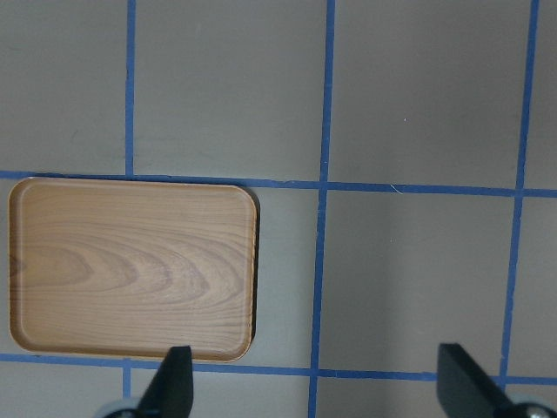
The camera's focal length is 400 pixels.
### By how much, and which way, is the brown wooden tray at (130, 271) off to the side of the gripper?
A) 20.6 cm to the right B) 20.6 cm to the left
B) 20.6 cm to the left

### What forward distance along the tool axis separates the fingertips from the brown wooden tray?
A) 59.5 cm B) 34.8 cm C) 20.3 cm
B) 34.8 cm

